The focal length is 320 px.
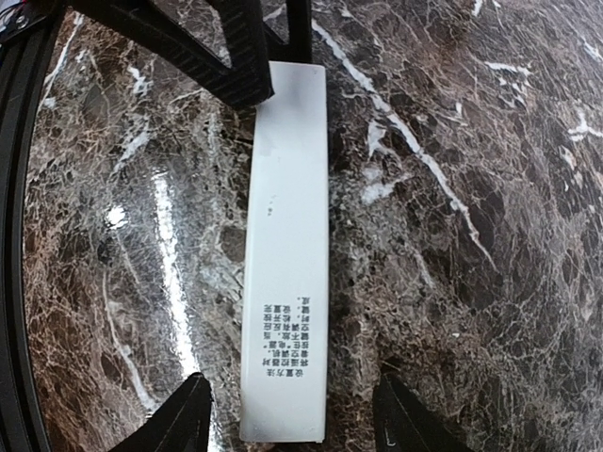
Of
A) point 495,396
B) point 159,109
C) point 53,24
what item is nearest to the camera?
point 495,396

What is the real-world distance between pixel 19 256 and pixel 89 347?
2.86 inches

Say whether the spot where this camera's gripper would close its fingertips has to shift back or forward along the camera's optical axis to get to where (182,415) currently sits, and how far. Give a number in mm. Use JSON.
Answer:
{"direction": "back", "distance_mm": 26}

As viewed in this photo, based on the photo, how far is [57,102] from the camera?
0.543 feet

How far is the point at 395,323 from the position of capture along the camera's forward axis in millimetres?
128

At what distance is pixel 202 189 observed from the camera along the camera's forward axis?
0.476ft

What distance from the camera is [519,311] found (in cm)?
12.6

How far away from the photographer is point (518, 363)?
119mm

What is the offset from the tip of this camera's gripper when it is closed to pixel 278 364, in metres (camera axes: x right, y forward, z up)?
(-0.005, 0.005, 0.007)

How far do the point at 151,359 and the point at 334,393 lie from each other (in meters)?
0.080

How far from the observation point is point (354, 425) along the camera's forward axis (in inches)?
4.59

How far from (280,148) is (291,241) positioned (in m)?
0.036

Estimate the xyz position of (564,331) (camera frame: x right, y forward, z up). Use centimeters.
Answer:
(14.2, 12.1, -5.5)

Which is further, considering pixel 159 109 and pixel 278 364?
pixel 159 109

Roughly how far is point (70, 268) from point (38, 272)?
25 millimetres

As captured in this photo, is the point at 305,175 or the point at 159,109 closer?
the point at 305,175

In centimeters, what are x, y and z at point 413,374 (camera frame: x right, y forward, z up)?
(5.1, 12.1, -6.3)

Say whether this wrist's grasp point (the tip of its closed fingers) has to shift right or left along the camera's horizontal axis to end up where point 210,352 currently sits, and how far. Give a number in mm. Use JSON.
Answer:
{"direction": "left", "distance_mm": 35}

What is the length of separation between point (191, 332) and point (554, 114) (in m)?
0.247

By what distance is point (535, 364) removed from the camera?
118 millimetres

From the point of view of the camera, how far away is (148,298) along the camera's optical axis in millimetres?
133

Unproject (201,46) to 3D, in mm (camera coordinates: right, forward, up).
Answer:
(-31, 95, 61)

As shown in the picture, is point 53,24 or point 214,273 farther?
point 53,24

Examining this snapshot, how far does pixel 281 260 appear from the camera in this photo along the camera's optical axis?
10.8 cm

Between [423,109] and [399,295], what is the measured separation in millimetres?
97

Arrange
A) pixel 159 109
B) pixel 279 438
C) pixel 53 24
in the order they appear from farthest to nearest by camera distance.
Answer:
pixel 53 24, pixel 159 109, pixel 279 438

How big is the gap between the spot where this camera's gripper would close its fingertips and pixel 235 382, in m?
0.040
